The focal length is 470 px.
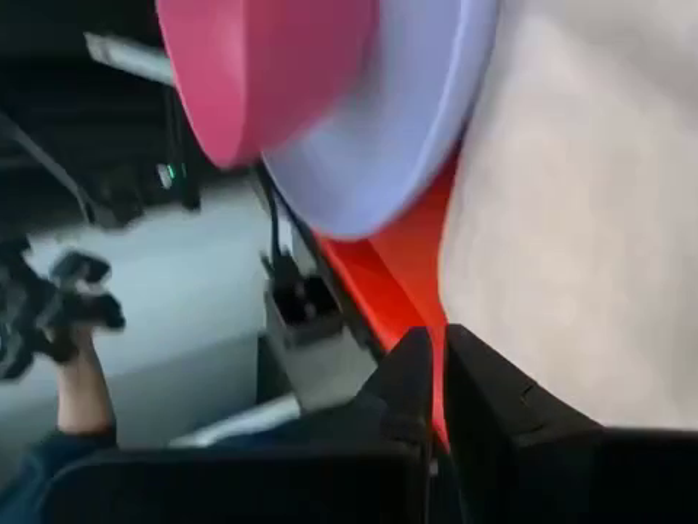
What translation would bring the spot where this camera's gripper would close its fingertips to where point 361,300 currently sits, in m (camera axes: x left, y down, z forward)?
(0.012, 0.004, 0.177)

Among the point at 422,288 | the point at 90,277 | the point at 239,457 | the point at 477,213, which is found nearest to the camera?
the point at 239,457

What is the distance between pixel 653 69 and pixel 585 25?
21mm

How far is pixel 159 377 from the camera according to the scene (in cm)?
376.3

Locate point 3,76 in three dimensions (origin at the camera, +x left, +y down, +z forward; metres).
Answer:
(0.513, -0.277, 0.744)

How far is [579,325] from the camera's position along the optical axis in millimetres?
143

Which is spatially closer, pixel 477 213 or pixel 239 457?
pixel 239 457

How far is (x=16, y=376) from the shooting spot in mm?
587

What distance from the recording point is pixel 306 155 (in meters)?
0.312

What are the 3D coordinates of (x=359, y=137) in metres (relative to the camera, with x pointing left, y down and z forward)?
(-0.007, -0.070, 0.268)

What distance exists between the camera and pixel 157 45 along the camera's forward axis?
0.593 metres

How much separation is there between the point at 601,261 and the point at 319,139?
209mm

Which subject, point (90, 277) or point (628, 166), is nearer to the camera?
point (628, 166)

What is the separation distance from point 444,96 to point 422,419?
117 millimetres

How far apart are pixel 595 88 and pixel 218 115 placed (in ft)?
0.651

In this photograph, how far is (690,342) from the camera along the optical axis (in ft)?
0.385

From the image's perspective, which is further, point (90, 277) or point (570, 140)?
point (90, 277)

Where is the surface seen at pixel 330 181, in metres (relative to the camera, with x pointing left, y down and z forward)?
(0.010, -0.049, 0.291)

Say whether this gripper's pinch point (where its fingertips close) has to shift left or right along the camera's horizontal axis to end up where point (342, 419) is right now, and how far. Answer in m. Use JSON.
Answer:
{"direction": "left", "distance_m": 0.021}

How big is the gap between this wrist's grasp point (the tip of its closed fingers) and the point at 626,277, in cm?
6.7

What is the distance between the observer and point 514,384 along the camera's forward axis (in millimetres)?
72

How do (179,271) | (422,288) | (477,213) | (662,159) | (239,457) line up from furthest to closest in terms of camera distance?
1. (179,271)
2. (422,288)
3. (477,213)
4. (662,159)
5. (239,457)

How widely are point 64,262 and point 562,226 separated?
2.152 feet

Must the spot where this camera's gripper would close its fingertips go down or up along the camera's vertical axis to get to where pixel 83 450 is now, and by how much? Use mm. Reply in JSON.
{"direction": "down", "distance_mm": 231}

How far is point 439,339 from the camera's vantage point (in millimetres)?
242

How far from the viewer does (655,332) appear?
126mm

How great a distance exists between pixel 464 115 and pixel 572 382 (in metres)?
0.099
